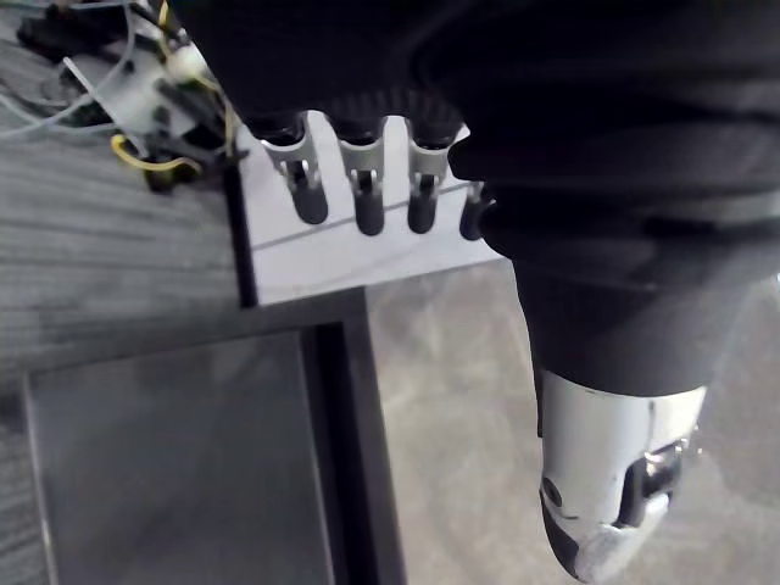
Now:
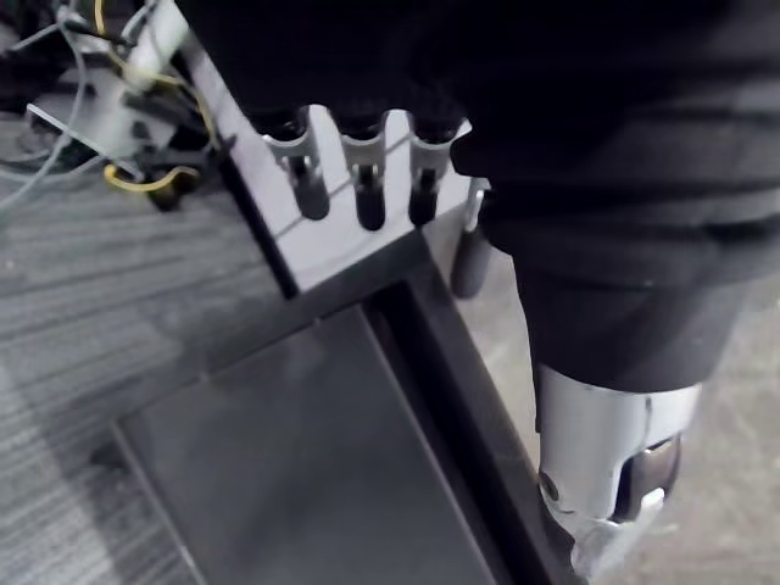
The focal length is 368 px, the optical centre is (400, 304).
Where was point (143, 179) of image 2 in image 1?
[146, 158]
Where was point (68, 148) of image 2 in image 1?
[87, 107]
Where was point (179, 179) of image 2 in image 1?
[181, 169]
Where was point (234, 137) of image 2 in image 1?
[247, 151]
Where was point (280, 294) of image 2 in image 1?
[238, 301]
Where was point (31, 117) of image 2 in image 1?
[62, 69]
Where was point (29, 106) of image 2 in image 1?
[66, 59]
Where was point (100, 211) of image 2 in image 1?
[93, 172]
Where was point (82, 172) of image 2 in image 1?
[90, 132]
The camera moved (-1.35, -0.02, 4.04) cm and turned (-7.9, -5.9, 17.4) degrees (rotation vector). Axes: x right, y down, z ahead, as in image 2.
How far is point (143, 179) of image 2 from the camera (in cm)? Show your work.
Same point in image 1: (146, 158)
Lens distortion: small
Without the rotation = (146, 158) rotated by (7.9, 5.9, -17.4) degrees = (149, 187)
Shift in y = 187 − 179 = 8 px, too small to triangulate
Depth by eye ≈ 73.1 cm
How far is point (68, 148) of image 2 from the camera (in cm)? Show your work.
Same point in image 1: (87, 107)
Lens distortion: small
Without the rotation = (87, 107) rotated by (7.9, 5.9, -17.4) degrees = (80, 157)
Shift in x = 80 − 68 = 12 px
Pixels from centre = 80 − 400 = -320 px
Depth = (focal length × move right − pixels from centre × move ahead) / shift = (368 × (-1.35) − (-320) × 4.04) / 12 = (-496.8 − (-1292.8)) / 12 = 796 / 12 = 66.3 cm
